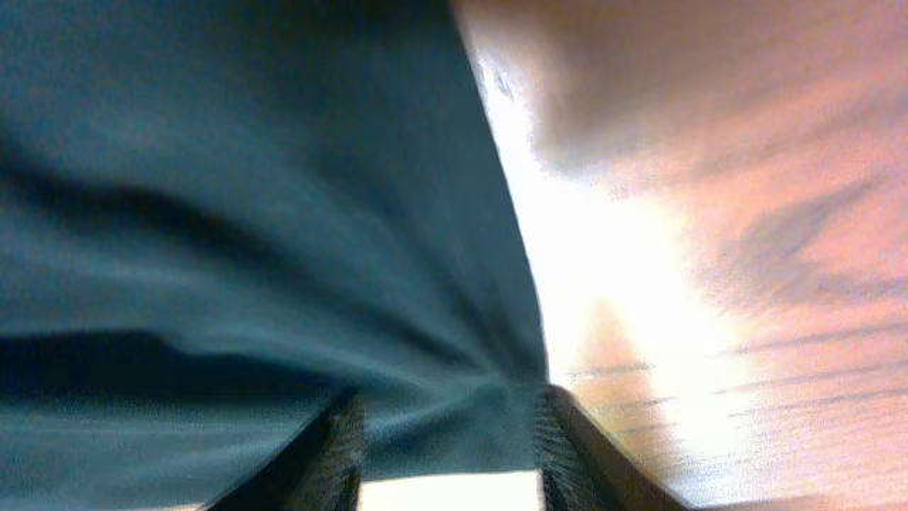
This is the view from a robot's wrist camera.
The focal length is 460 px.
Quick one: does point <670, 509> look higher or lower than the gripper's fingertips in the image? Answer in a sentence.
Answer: In the image, point <670, 509> appears lower than the gripper's fingertips.
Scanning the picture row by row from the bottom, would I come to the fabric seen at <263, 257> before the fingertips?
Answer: No.
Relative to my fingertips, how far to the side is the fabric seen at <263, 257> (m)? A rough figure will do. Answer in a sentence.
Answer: For the fingers to line up with the fabric seen at <263, 257>, the hand should shift 0.05 metres to the left.
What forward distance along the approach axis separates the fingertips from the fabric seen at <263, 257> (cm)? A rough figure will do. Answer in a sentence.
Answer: In the pointing direction, the distance still to close between the jaws and the fabric seen at <263, 257> is 4 centimetres.
